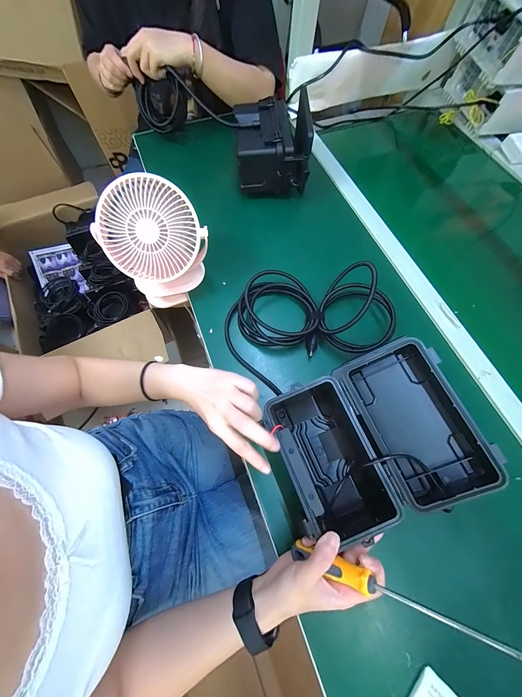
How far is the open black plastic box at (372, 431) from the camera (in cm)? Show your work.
Edges: (304, 524), (490, 446)
Real size ~ 26.1 cm
Apparent size = sqrt((490 - 304)**2 + (524 - 446)**2) = 202 px
Focal length ~ 260 px
Distance from the camera = focal length * real size / apparent size = 260 * 26.1 / 202 = 33.6 cm
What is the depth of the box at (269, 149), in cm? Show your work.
Edges: (272, 98), (272, 197)
Real size ~ 21.2 cm
Apparent size = 197 - 98 = 99 px
Distance from the camera = focal length * real size / apparent size = 260 * 21.2 / 99 = 55.7 cm
